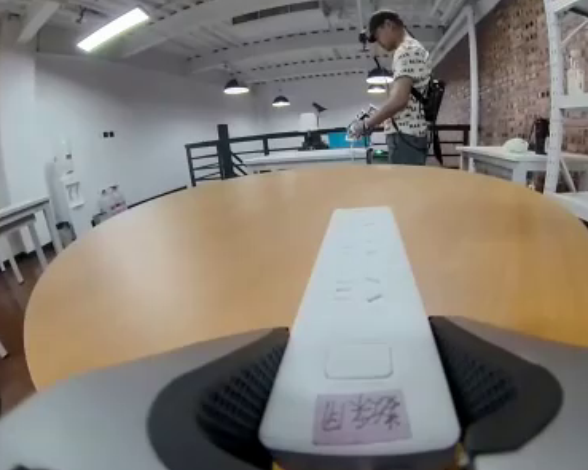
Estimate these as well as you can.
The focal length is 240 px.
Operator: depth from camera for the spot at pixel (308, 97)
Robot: Approximately 447.1 cm.
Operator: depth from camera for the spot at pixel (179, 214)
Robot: Approximately 51.9 cm.
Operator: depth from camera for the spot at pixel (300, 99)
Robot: Approximately 453.0 cm.
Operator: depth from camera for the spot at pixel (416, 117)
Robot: Approximately 113.4 cm.
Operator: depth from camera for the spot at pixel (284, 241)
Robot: Approximately 32.6 cm.
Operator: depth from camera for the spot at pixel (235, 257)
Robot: Approximately 30.1 cm.
